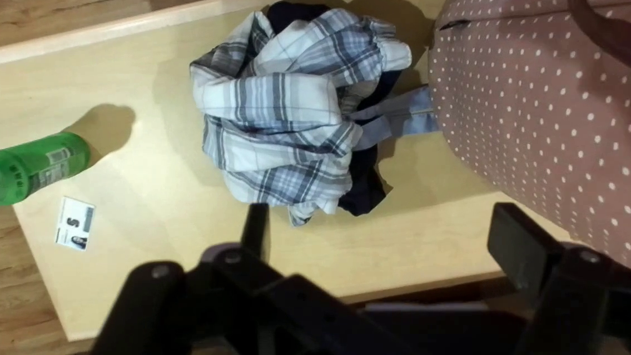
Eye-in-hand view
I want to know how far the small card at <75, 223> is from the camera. 655 millimeters
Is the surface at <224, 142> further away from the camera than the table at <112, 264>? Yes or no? no
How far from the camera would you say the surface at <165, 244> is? 664 millimeters
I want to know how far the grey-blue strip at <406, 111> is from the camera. 601 millimeters
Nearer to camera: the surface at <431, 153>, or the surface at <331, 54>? the surface at <331, 54>
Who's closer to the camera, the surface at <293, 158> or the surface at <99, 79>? the surface at <293, 158>
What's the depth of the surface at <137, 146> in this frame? 622 millimeters
